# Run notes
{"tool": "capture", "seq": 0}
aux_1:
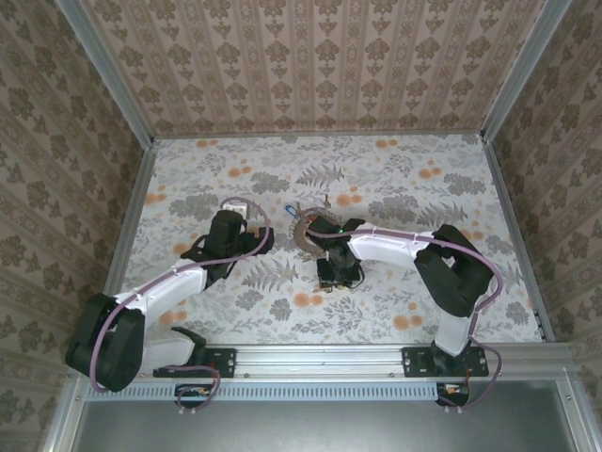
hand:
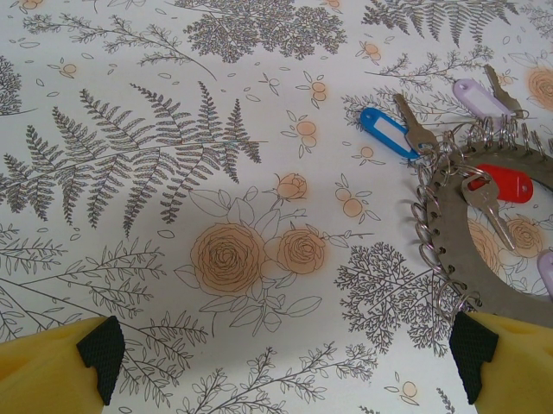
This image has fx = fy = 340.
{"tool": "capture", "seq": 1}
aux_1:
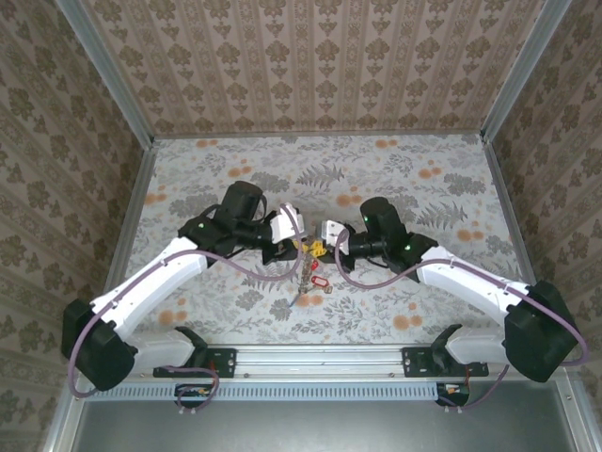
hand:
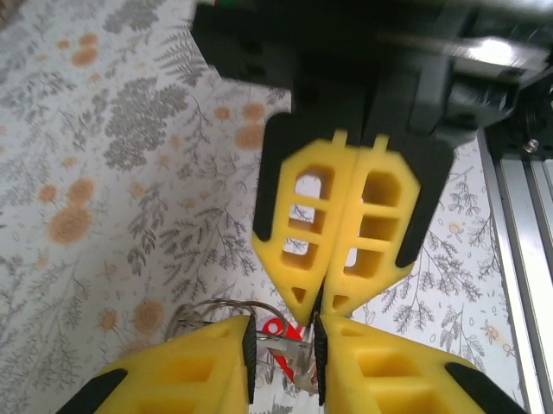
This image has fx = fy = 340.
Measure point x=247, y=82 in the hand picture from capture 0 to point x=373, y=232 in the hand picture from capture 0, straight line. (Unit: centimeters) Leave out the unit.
13.1
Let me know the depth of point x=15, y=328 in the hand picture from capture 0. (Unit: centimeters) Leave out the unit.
15.7
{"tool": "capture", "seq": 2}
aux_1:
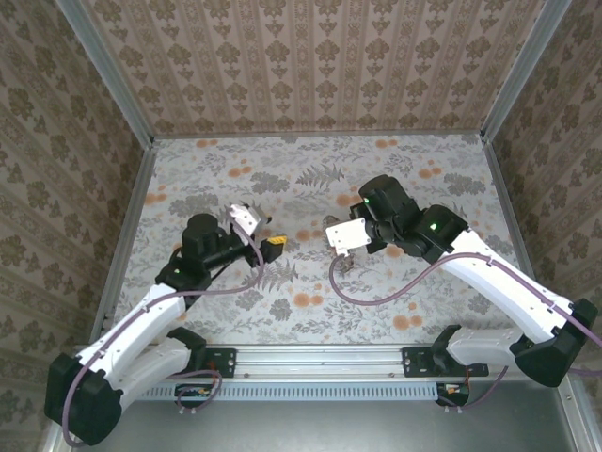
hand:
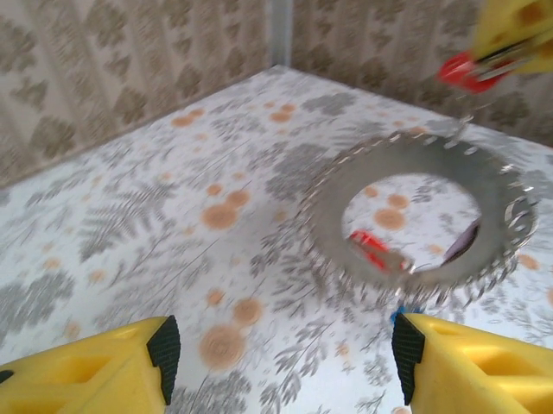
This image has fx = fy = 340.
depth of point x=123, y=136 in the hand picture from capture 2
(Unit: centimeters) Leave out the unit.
57.3
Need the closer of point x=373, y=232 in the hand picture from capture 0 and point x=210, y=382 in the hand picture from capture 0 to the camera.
point x=210, y=382 in the hand picture from capture 0
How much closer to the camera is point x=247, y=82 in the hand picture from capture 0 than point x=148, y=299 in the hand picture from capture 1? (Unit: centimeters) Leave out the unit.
8.3
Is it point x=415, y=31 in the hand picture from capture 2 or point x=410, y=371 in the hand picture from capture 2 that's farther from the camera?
point x=415, y=31 in the hand picture from capture 2
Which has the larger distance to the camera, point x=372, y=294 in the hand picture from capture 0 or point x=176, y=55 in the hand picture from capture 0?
point x=176, y=55 in the hand picture from capture 0
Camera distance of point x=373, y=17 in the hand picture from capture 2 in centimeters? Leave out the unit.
69.4
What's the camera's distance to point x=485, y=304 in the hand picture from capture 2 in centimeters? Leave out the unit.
34.7
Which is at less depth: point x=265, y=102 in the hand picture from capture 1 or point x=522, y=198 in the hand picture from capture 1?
point x=522, y=198 in the hand picture from capture 1
